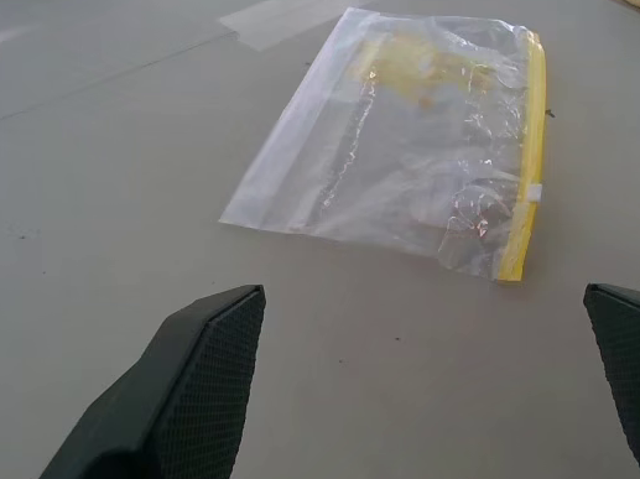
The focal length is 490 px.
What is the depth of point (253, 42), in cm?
32.8
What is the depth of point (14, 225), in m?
0.222
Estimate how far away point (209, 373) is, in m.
0.071
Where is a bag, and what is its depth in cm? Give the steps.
Pixel: (409, 136)
Opposite edges: (287, 106), (542, 159)
Apparent size = √((542 − 287)² + (159 − 106)²) = 260 px
Physical size ≈ 14.3 cm
Distance = focal length × physical size ÷ apparent size = 490 × 14.3 ÷ 260 = 26.9 cm
